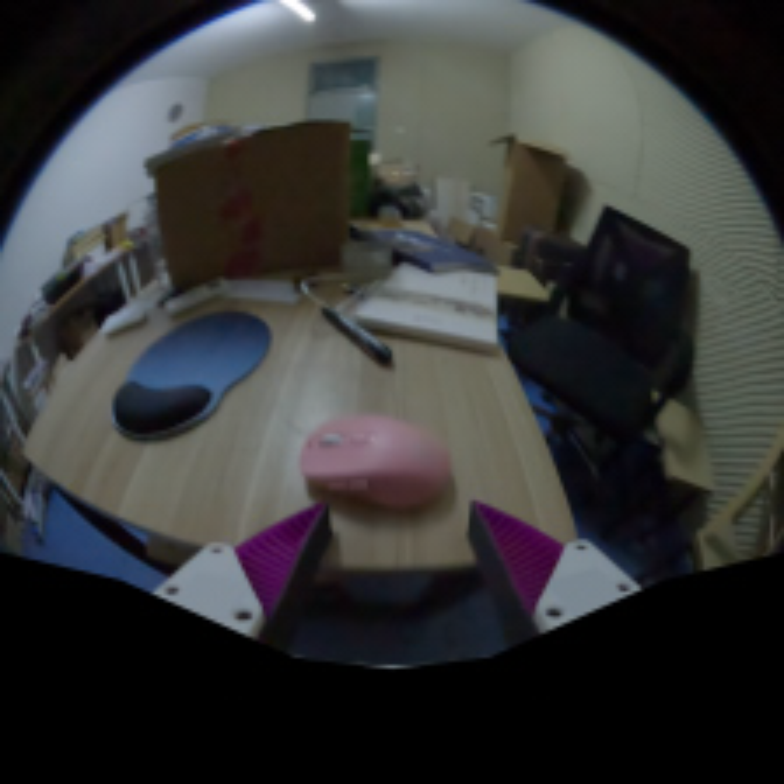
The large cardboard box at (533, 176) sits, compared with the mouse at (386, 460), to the right in the photo.
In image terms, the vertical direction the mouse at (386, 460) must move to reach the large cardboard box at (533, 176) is up.
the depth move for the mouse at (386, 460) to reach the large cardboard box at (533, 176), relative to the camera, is farther
